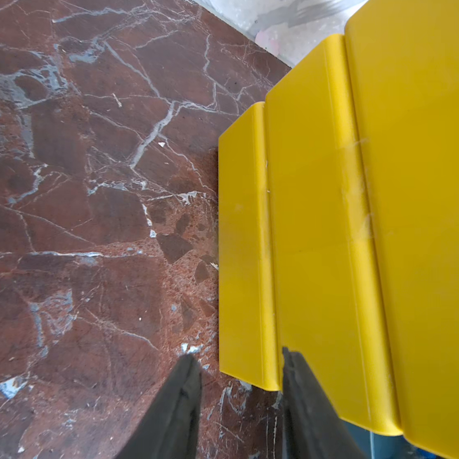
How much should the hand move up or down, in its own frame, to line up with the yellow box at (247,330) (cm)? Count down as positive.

7.4

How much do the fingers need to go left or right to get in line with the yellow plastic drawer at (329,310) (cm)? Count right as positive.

4.6

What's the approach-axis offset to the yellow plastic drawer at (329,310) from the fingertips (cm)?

4.3

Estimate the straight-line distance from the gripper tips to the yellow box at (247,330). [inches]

4.2

